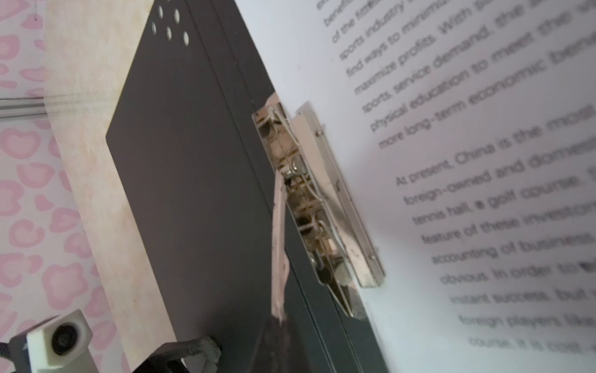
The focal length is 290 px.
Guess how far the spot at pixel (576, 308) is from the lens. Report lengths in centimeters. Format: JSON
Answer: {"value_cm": 8.0}
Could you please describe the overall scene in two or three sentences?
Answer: A dark folder or binder lies open on a pale surface, with white printed pages on one side and a metal clip mechanism along its spine. A thin, pale pinkish strip extends towards the metal mechanism from the bottom of the view. Off to the left is a pink and white patterned surface, with a white and black object in the lower corner.
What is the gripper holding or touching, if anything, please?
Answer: Apparently the clip's pale lever
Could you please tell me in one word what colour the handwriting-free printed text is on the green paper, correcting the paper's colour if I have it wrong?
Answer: White
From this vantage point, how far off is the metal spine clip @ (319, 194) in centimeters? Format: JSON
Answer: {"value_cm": 12.4}
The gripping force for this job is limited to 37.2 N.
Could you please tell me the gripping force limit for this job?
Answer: 37.2 N
